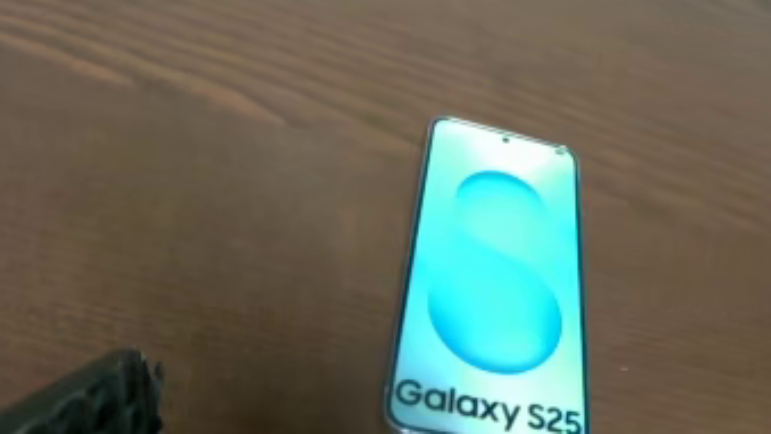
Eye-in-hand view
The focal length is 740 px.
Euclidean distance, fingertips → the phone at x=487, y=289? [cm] approximately 18.1 centimeters
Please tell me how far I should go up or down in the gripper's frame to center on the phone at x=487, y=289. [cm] down by 10.0 centimeters
